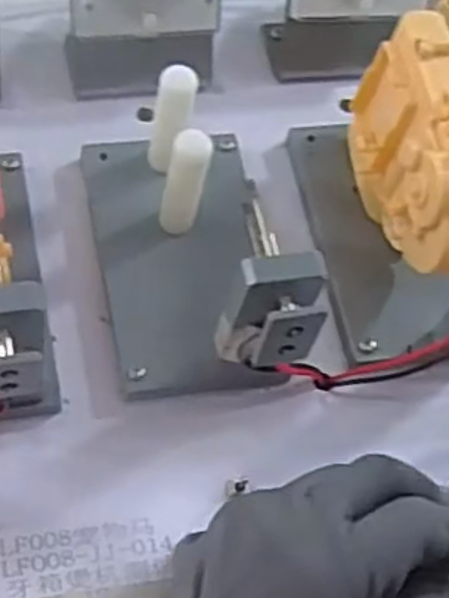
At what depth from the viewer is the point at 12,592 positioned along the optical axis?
0.980ft

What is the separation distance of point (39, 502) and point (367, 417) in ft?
0.45

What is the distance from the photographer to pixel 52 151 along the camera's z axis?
0.40 m

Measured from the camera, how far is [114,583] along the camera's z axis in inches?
12.11

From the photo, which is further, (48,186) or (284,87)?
(284,87)

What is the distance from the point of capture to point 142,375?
341 millimetres

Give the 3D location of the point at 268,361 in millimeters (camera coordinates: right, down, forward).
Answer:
(14, 21, 297)

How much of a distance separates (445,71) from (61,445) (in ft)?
0.66

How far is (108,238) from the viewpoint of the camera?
1.239 feet

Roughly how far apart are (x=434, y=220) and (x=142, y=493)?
14.7cm

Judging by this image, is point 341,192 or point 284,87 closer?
point 341,192

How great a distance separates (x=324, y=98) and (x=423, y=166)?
12.0 centimetres

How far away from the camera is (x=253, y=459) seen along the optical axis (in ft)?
1.12

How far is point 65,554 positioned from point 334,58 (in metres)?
0.27

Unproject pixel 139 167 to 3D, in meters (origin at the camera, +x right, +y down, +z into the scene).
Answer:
(-0.038, -0.056, 0.393)

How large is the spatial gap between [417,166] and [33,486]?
18.5cm

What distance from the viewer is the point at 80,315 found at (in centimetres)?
36.1

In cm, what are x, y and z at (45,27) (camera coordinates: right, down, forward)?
(-8.8, -13.0, 44.1)

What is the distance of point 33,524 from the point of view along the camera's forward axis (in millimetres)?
313

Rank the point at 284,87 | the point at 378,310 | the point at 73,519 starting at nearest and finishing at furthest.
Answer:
1. the point at 73,519
2. the point at 378,310
3. the point at 284,87

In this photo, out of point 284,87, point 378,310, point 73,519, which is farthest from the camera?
point 284,87

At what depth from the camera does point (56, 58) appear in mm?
430
